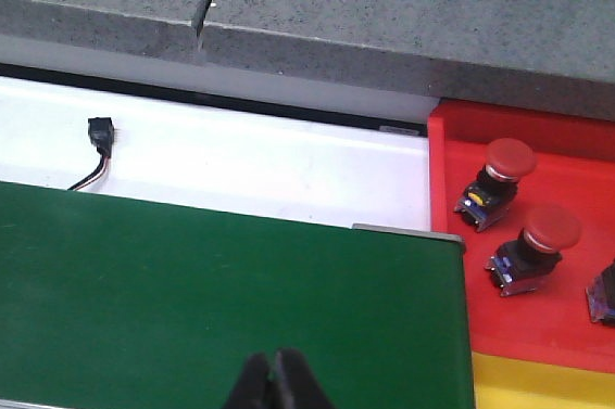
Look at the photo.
**Question:** Is the red tray @ (546, 326) more or less of a hazard to an arm working on the right side of the view than to one on the left?
**Answer:** More

**Question:** Would a gripper starting at the right edge of the image have less or more risk of hitting the red tray @ (546, 326) than one at the left edge?
**Answer:** More

